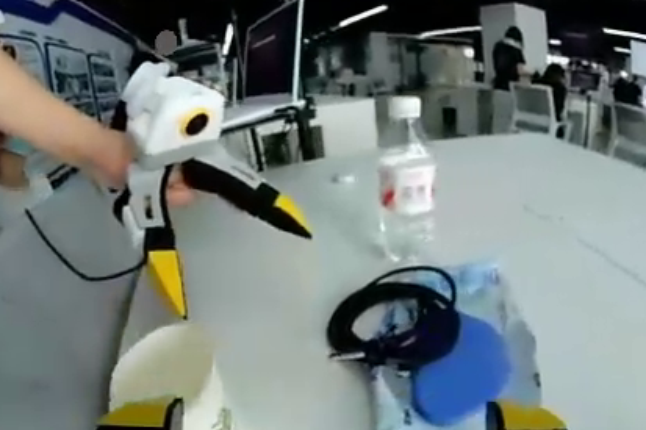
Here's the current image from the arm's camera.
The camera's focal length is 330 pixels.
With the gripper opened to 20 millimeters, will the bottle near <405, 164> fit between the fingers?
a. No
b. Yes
a
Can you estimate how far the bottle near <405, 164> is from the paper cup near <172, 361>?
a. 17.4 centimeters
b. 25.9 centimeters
b
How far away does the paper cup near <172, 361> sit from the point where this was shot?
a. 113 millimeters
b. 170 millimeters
b
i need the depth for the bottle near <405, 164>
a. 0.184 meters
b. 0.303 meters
b
